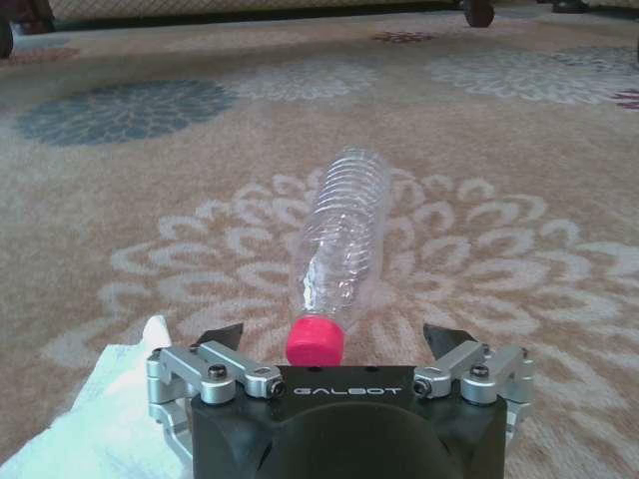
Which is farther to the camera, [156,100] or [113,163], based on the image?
[156,100]

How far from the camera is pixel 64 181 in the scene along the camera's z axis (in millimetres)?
461

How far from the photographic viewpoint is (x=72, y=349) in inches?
10.14

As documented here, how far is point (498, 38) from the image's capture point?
111.9 cm

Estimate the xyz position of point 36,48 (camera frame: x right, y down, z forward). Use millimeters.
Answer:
(-879, -610, 1224)

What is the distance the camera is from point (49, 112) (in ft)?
2.231

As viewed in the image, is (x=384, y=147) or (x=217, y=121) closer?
(x=384, y=147)

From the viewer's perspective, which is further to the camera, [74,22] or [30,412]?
[74,22]

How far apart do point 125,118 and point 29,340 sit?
1.579ft

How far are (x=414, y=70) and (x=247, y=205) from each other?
619mm

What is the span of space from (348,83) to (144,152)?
1.406 ft

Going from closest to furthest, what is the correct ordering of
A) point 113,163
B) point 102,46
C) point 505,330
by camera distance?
point 505,330 → point 113,163 → point 102,46

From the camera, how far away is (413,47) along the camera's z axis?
1.048 metres

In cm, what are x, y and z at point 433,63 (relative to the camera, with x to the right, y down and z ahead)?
(27.2, -40.7, 88.6)

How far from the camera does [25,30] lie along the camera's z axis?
1.469m

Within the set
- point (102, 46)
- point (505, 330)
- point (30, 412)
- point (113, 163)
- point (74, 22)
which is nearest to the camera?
point (30, 412)

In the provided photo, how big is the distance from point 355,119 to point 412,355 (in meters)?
0.439

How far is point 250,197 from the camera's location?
0.416 metres

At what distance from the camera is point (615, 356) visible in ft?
0.787

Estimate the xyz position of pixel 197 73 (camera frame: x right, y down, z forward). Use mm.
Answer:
(-266, -381, 880)

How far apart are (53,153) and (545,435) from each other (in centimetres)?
62.3

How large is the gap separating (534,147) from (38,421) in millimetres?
565

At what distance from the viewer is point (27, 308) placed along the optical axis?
0.949 ft
